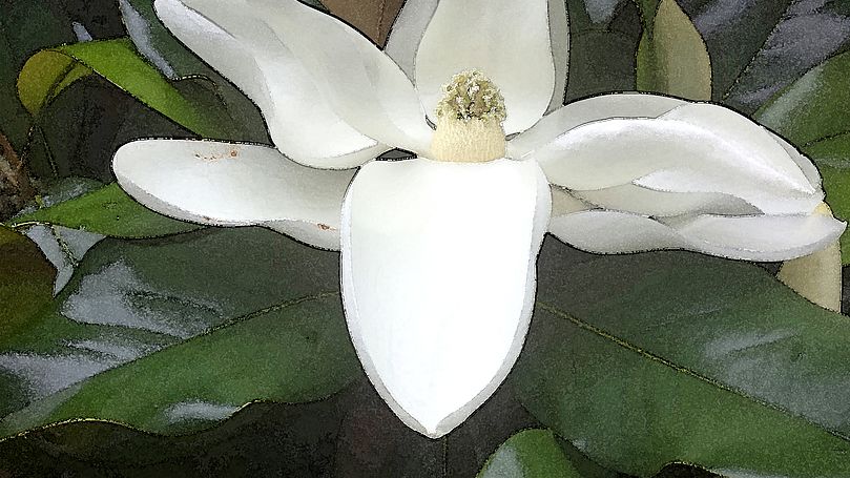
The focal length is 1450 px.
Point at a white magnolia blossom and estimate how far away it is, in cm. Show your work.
Location: (460, 167)
Edge pixels: (124, 146), (838, 225)
Apparent span = sqrt((838 - 124)**2 + (225 - 146)**2) = 718 px
True span ~ 20.7 cm
Depth = focal length * true span / apparent span = 1450 * 20.7 / 718 = 41.8 cm
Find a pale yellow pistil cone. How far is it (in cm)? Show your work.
Location: (470, 121)
Edge pixels: (463, 162), (477, 70)
Apparent span = sqrt((477 - 463)**2 + (162 - 70)**2) = 93 px
True span ~ 2.8 cm
Depth = focal length * true span / apparent span = 1450 * 2.8 / 93 = 43.7 cm
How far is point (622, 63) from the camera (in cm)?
51.6
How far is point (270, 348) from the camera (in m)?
0.456
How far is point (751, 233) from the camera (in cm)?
41.8
